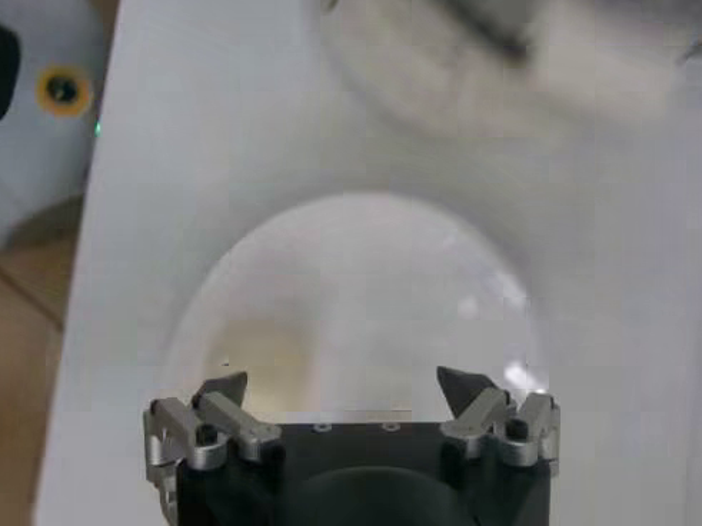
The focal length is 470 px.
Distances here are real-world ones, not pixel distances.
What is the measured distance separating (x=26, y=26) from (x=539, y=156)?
0.845 m

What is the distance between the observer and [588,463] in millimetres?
450

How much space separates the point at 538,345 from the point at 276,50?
326 mm

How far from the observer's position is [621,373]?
46.5 centimetres

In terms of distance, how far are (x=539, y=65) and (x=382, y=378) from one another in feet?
0.841

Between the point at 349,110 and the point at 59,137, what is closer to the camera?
the point at 349,110

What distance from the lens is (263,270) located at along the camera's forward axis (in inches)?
13.87

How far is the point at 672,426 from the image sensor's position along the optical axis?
18.94 inches

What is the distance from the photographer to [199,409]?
0.174m

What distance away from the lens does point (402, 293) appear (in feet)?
1.295

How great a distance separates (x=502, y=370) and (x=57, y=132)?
0.803 metres

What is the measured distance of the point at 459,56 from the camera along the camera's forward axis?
0.279 meters

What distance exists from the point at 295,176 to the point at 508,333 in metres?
0.222

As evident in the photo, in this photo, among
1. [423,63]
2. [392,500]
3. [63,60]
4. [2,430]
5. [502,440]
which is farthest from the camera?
[2,430]

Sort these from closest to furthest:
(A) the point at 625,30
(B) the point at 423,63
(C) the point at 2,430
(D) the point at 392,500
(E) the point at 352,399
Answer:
(D) the point at 392,500 < (A) the point at 625,30 < (B) the point at 423,63 < (E) the point at 352,399 < (C) the point at 2,430

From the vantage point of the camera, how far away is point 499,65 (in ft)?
0.871

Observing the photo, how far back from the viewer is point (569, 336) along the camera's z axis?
0.449 meters

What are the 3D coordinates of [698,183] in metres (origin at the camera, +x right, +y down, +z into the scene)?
(0.356, -0.081, 0.502)

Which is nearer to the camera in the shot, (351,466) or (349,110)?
(351,466)

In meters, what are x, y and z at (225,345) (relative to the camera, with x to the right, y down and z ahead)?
(-0.094, 0.061, 0.345)

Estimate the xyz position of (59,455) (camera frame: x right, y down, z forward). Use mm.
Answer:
(-208, 137, 319)

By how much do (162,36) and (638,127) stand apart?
45.0 cm

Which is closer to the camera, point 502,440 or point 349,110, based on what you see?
point 502,440
